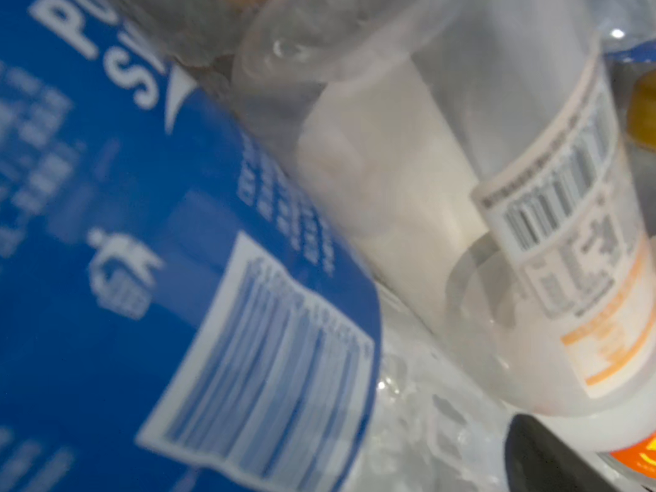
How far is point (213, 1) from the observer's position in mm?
87

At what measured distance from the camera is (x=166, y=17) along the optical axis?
8.4cm

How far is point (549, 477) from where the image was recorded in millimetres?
86

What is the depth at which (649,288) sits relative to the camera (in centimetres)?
10.7

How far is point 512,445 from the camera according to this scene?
0.326 ft

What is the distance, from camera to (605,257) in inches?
3.62

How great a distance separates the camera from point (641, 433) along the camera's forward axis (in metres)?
0.138

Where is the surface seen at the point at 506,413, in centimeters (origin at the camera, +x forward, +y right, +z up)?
(18.3, 6.9, -6.0)

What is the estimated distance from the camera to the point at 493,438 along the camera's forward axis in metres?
0.196

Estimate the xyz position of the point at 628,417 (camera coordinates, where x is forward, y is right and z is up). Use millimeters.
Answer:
(130, 81, -43)

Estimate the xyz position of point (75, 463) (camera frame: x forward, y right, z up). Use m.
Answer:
(0.049, -0.029, -0.023)

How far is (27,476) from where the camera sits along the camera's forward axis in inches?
1.85
